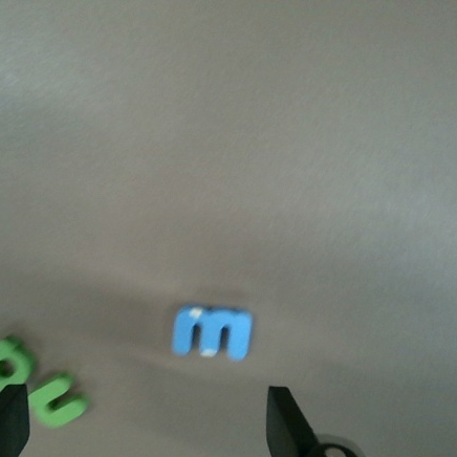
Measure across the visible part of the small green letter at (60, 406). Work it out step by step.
True span ≈ 2.4 cm
Opposite edges: (45, 382), (70, 421)
Apparent span = √((70 - 45)² + (421 - 382)²) = 46 px
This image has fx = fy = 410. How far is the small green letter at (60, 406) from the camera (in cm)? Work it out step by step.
Distance = focal length · true span / apparent span = 410 · 2.4 / 46 = 21.4 cm
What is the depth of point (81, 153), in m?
0.188
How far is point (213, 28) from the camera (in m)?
0.176
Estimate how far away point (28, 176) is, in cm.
19.1
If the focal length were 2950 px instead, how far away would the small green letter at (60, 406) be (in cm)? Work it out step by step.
Distance = focal length · true span / apparent span = 2950 · 2.4 / 46 = 153.9 cm
